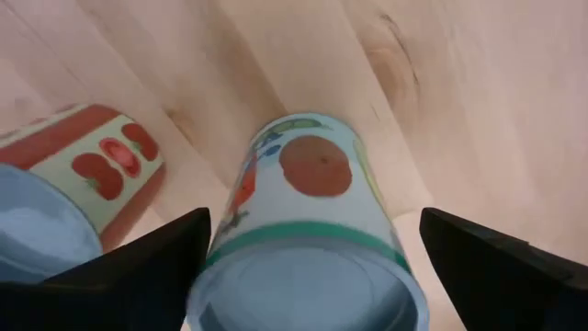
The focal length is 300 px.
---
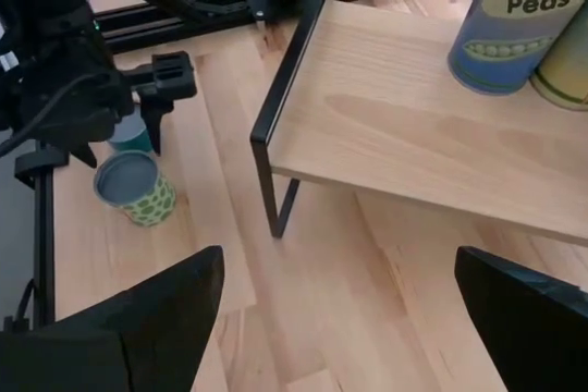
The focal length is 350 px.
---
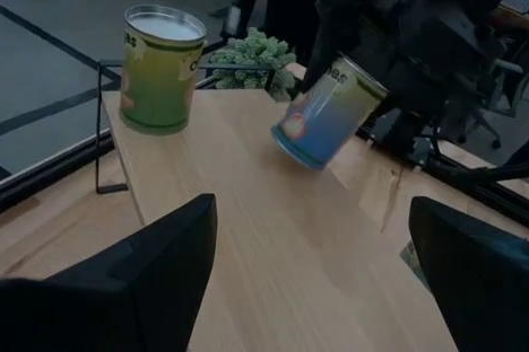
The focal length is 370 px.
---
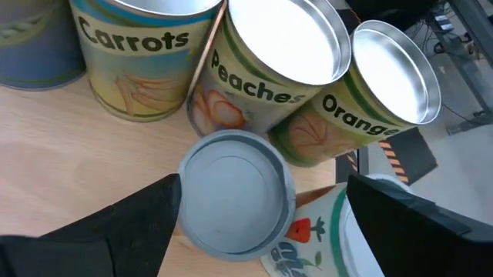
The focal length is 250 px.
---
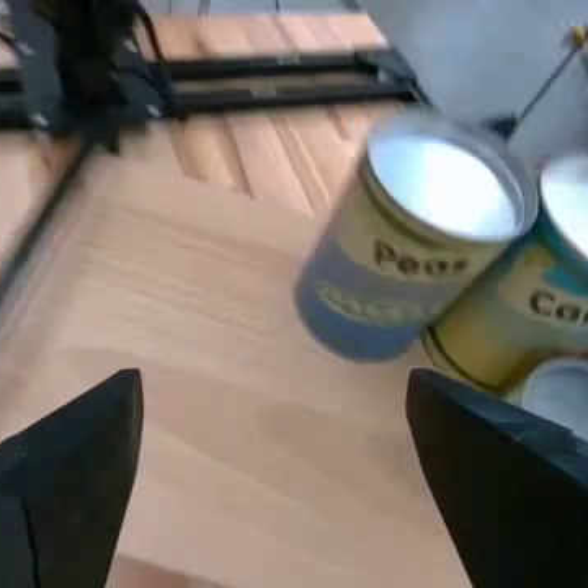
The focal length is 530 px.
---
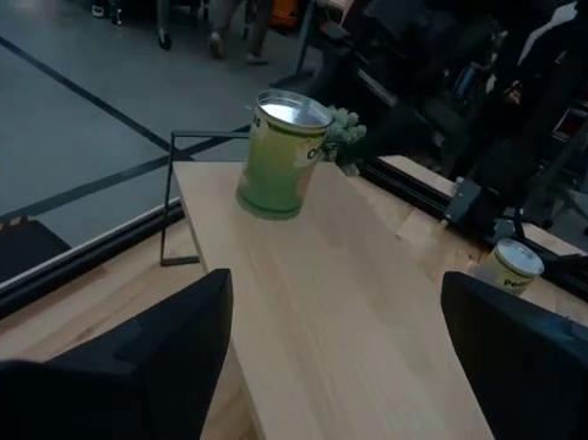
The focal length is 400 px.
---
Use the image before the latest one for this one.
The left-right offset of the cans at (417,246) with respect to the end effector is 2in right.
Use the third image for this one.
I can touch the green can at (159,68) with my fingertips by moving 5in left, 1in up and 9in forward.
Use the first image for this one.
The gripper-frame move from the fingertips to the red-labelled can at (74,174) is 3in left, 1in up and 0in back.
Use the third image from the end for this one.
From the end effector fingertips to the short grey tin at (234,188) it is 1in.
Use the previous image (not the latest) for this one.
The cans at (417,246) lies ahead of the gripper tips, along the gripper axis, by 4in.
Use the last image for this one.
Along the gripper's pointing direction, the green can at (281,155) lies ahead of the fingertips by 9in.
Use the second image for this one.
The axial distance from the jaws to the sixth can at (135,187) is 10in.
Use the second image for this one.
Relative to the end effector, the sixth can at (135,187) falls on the left.
